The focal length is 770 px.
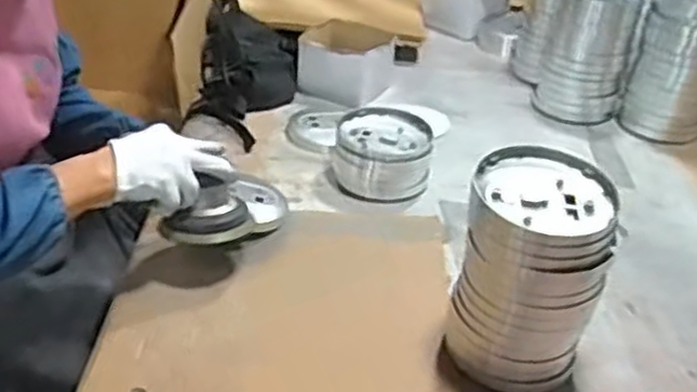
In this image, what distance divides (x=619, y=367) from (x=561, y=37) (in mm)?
616

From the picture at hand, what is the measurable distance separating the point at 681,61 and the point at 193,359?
2.826ft

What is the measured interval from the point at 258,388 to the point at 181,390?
3.04 inches

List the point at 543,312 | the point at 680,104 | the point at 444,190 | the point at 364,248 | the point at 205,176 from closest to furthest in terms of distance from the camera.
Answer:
the point at 543,312 → the point at 205,176 → the point at 364,248 → the point at 444,190 → the point at 680,104

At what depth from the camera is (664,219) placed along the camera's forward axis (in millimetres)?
1042

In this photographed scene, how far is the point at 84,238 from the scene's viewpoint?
1.01m

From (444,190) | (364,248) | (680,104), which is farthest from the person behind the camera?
(680,104)

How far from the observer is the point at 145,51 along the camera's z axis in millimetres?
1712

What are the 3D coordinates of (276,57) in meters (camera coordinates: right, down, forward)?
(-0.122, -0.229, 1.298)

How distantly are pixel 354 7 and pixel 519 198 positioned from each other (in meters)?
1.04

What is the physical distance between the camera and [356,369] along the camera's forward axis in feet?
2.56

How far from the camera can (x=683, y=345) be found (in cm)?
85.2

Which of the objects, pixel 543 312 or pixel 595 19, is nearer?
pixel 543 312

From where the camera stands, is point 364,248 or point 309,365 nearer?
point 309,365

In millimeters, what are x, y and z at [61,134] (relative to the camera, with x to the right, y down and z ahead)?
(-381, -81, 1014)

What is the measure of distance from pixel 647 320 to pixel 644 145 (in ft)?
1.31

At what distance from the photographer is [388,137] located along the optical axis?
3.558ft

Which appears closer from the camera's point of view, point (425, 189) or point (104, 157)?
point (104, 157)

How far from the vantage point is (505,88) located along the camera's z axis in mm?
1387

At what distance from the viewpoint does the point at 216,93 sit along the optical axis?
4.083ft

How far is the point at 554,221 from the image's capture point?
0.71 metres

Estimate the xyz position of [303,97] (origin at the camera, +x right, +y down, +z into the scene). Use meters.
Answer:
(-0.076, -0.161, 1.282)

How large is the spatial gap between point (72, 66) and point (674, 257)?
819 mm
